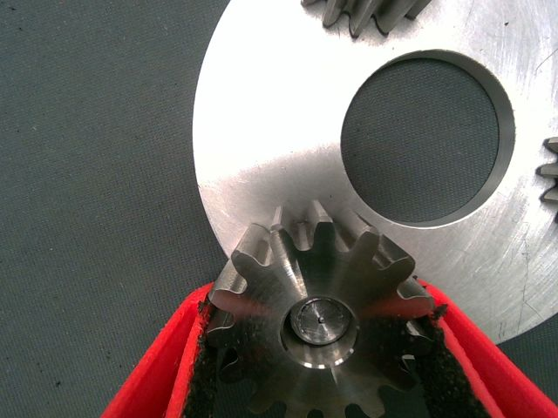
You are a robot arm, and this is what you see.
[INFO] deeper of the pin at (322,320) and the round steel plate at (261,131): round steel plate
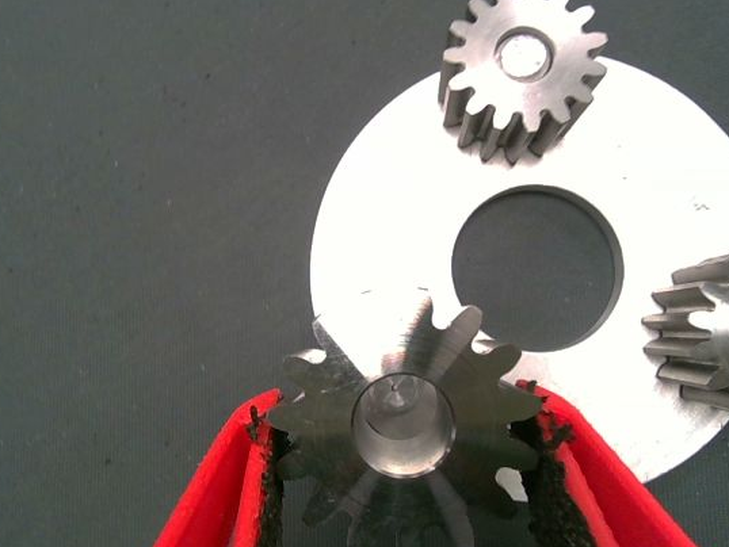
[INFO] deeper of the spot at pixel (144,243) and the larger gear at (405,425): spot at pixel (144,243)
